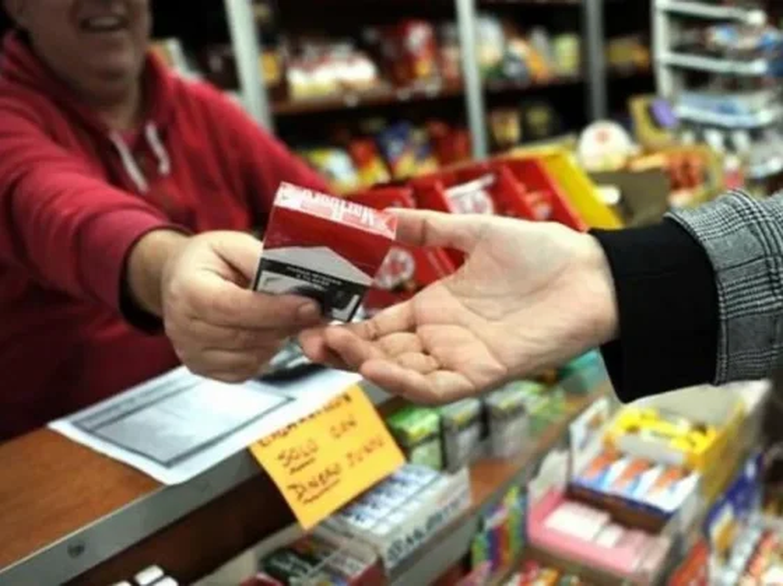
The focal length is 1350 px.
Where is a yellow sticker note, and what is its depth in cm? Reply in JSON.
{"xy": [329, 456], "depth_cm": 89.1}
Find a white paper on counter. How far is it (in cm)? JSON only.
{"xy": [195, 418], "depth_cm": 89.9}
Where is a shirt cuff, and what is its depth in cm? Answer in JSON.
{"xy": [660, 311], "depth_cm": 81.4}
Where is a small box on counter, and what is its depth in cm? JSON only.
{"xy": [401, 512], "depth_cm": 92.6}
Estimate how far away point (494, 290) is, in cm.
83.6
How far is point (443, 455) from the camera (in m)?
1.020
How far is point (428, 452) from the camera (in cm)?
100.3
